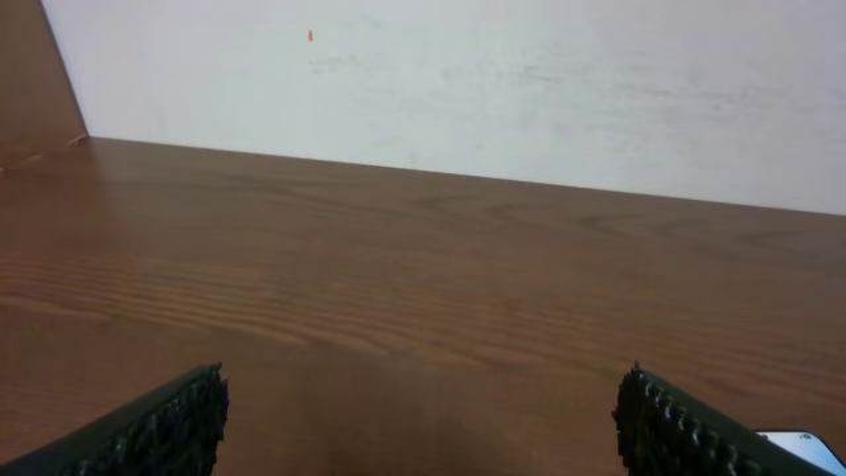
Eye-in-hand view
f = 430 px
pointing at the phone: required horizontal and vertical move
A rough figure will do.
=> Approximately 9 in to the right and 6 in down.
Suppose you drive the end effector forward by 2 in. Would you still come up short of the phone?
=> Yep.
